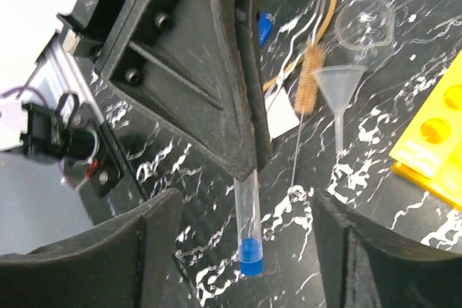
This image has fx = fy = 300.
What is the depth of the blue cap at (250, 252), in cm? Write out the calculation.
True size ≈ 2.1 cm
Edges: (250, 238), (251, 275)
Size in the image = sqrt((251 - 250)^2 + (275 - 238)^2) = 37 px
Distance = focal length * true size / size in the image = 300 * 2.1 / 37 = 17.0 cm
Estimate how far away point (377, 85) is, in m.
0.357
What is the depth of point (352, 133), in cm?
36.3
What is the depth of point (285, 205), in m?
0.386
